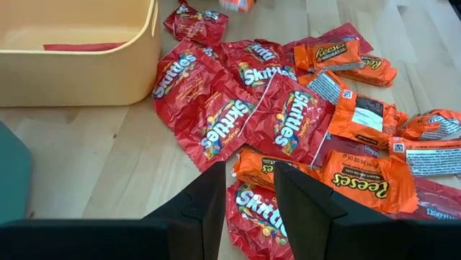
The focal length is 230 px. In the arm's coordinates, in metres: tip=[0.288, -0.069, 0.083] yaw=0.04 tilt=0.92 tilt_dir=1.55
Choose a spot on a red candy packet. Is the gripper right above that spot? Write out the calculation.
Red candy packet: pixel (290, 119)
Spot straight below the gripper: (238, 215)
Gap right in the picture ≈ 0.047 m
Gap up in the picture ≈ 0.081 m
Picture right, in the arm's axes = (cos(yaw), sin(yaw)) = (cos(0.04), sin(0.04)) = (0.999, 0.040)
Picture up, in the arm's axes = (-sin(yaw), cos(yaw)) = (-0.040, 0.999)
Move = gap right × picture right + gap up × picture up = 0.047 × (0.999, 0.040) + 0.081 × (-0.040, 0.999) = (0.044, 0.083) m
Goal = tip + move = (0.288, -0.069) + (0.044, 0.083) = (0.332, 0.014) m
Distance to move = √(0.044² + 0.083²) = 0.094 m
Lined up (within 0.02 m)? 0.094 ≥ 0.02, so no
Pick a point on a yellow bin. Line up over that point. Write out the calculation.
Yellow bin: pixel (48, 79)
Spot straight below the gripper: (238, 215)
Gap right in the picture ≈ -0.152 m
Gap up in the picture ≈ 0.092 m
Picture right, in the arm's axes = (cos(yaw), sin(yaw)) = (cos(0.04), sin(0.04)) = (0.999, 0.040)
Picture up, in the arm's axes = (-sin(yaw), cos(yaw)) = (-0.040, 0.999)
Move = gap right × picture right + gap up × picture up = -0.152 × (0.999, 0.040) + 0.092 × (-0.040, 0.999) = (-0.156, 0.086) m
Goal = tip + move = (0.288, -0.069) + (-0.156, 0.086) = (0.132, 0.017) m
Distance to move = √((-0.156)² + 0.086²) = 0.178 m
Already lined up (within 0.02 m)? 0.178 ≥ 0.02, so no
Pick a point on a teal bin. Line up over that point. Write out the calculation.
Teal bin: pixel (15, 154)
Spot straight below the gripper: (238, 215)
Gap right in the picture ≈ -0.169 m
Gap up in the picture ≈ 0.038 m
Picture right, in the arm's axes = (cos(yaw), sin(yaw)) = (cos(0.04), sin(0.04)) = (0.999, 0.040)
Picture up, in the arm's axes = (-sin(yaw), cos(yaw)) = (-0.040, 0.999)
Move = gap right × picture right + gap up × picture up = -0.169 × (0.999, 0.040) + 0.038 × (-0.040, 0.999) = (-0.170, 0.031) m
Goal = tip + move = (0.288, -0.069) + (-0.170, 0.031) = (0.118, -0.038) m
Distance to move = √((-0.170)² + 0.031²) = 0.173 m
Already lined up (within 0.02 m)? 0.173 ≥ 0.02, so no
